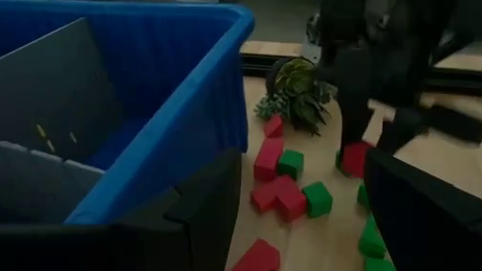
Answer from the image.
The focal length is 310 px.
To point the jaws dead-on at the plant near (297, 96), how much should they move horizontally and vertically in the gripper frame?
0.9 inches right and 4.2 inches down

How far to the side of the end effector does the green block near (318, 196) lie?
1.6 inches right

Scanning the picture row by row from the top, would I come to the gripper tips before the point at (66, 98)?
no

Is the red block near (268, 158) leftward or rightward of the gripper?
left

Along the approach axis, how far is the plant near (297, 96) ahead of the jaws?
16.1 inches

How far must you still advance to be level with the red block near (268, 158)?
11.8 inches

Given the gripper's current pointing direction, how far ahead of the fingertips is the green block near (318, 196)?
9.3 inches

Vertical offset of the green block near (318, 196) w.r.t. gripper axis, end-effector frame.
7.3 inches down

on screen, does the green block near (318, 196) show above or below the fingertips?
below

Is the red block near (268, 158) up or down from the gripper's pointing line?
down

